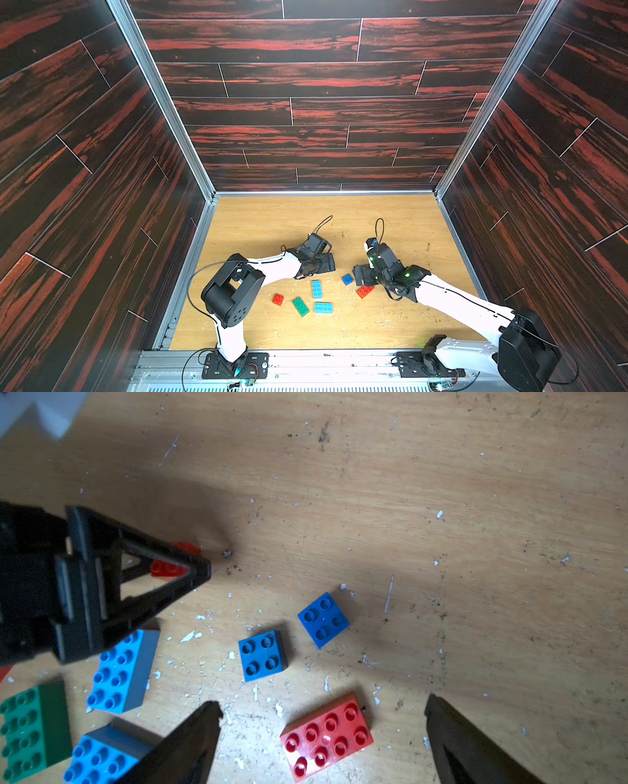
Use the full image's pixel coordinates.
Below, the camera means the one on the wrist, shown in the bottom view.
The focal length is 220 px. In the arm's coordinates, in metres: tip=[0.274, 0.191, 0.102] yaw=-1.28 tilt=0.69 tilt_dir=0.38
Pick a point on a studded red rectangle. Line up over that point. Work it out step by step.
Studded red rectangle: at (326, 736)
Spot straight below the gripper: (325, 678)
Offset right in the image ≈ 0.001 m
Offset up in the image ≈ -0.036 m
Image right, in the arm's axes = (cos(yaw), sin(yaw)) = (cos(-1.28), sin(-1.28)) = (0.287, -0.958)
Image up, in the arm's axes = (-sin(yaw), cos(yaw)) = (0.958, 0.287)
Move = offset right · image right + offset up · image up = 0.001 · (0.287, -0.958) + (-0.036) · (0.958, 0.287) = (-0.034, -0.011) m
New position = tip + move = (0.274, 0.191) + (-0.034, -0.011) = (0.240, 0.180) m
Length of the move = √((-0.034)² + (-0.011)²) = 0.036 m
Lined up already (within 0.02 m)? 0.036 ≥ 0.02, so no
